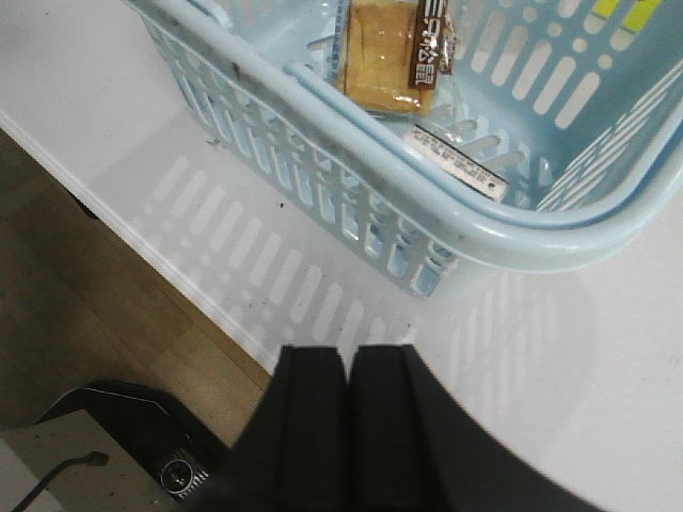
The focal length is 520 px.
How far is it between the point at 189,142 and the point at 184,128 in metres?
0.014

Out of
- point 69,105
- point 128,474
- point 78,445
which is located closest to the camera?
point 69,105

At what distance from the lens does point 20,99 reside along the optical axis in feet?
1.369

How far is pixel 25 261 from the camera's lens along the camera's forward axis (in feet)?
3.877

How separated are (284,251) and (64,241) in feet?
3.310

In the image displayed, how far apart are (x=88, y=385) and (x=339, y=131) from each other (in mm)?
1058

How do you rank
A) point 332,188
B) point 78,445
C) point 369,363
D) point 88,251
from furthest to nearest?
point 88,251 → point 78,445 → point 332,188 → point 369,363

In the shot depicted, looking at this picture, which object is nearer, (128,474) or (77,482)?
(77,482)

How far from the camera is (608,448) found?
0.332 meters

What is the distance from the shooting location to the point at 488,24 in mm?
372

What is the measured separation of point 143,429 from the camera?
99.6 cm

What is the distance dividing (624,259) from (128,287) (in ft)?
3.390

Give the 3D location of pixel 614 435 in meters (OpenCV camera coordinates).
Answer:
(0.174, 0.121, 0.335)

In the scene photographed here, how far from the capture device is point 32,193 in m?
1.242

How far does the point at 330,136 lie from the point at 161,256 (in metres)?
0.217

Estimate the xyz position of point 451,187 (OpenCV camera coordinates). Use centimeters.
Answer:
(4.0, -2.0, 18.6)

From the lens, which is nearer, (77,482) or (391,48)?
(391,48)

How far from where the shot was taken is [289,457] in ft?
0.252

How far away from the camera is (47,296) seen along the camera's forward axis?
115.6 centimetres

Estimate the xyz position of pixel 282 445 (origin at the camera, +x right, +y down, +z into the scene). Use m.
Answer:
(-0.008, 0.030, 0.080)

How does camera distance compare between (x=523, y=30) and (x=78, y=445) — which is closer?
(x=523, y=30)

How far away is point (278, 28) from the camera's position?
1.441 feet

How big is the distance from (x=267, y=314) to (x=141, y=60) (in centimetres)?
24.2
